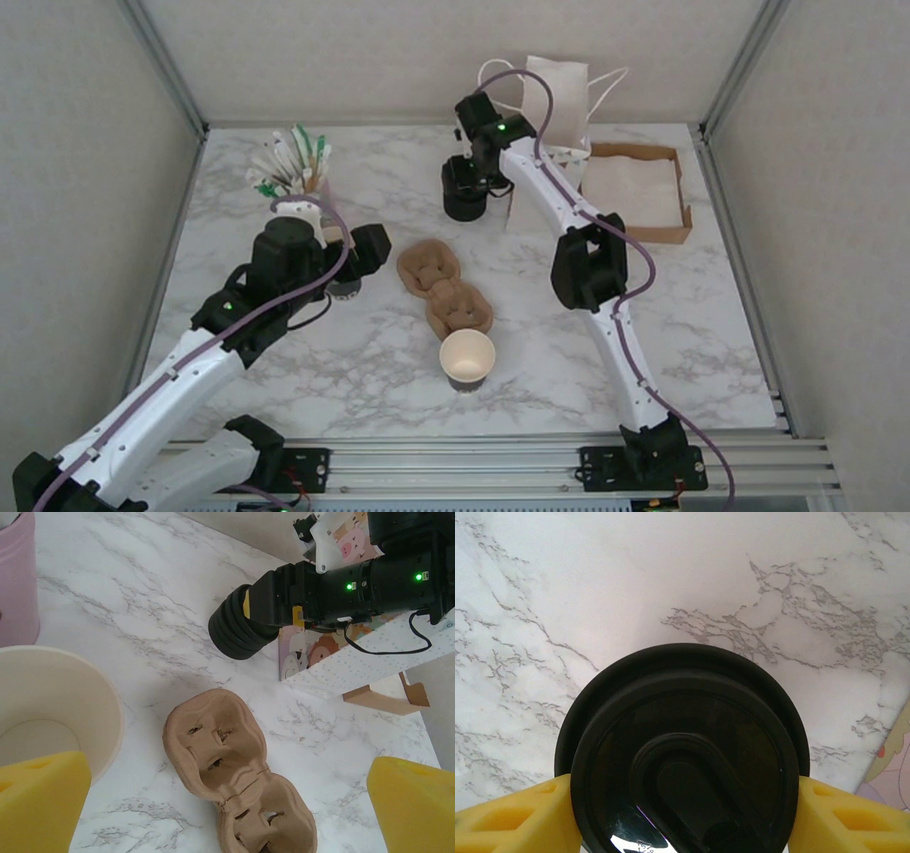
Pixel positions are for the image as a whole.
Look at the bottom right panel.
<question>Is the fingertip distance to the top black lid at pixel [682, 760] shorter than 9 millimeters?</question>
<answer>No.</answer>
